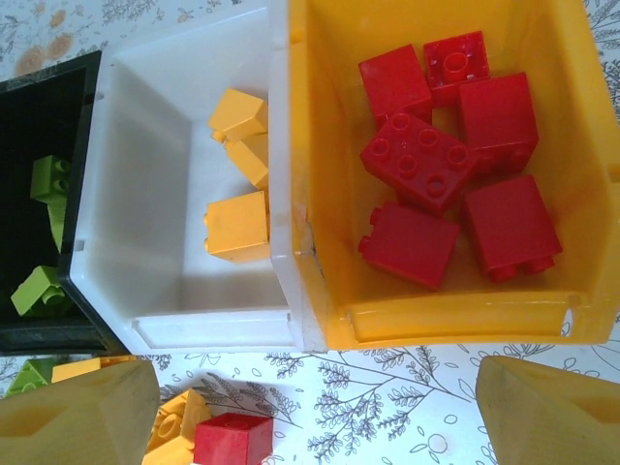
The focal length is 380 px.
At what distance from the camera does the surface at column 377, row 340 appear?
(A) 4.2 in (B) 7.0 in (C) 11.6 in (D) 2.5 in
B
Find the real distance, not the image one, between the surface at column 219, row 374 and the surface at column 44, row 328.
(A) 4.5 in (B) 8.7 in (C) 3.2 in (D) 6.2 in
A
Given the surface at column 219, row 374 and the surface at column 316, row 160, return the one closer to the camera.
(A) the surface at column 316, row 160 (B) the surface at column 219, row 374
A
The surface at column 294, row 439 — depth?
(A) 17.2 in (B) 8.4 in
B
The surface at column 44, row 328 is how far from the camera?
(A) 13.6 in (B) 20.1 in (C) 6.2 in (D) 9.2 in
D
hey which is further back, the surface at column 532, row 28 or the surface at column 349, row 168
(A) the surface at column 532, row 28 (B) the surface at column 349, row 168
B
Roughly how far is the surface at column 294, row 439 from the surface at column 377, row 340 in the actual scene?
(A) 3.4 in (B) 10.4 in (C) 5.9 in
A
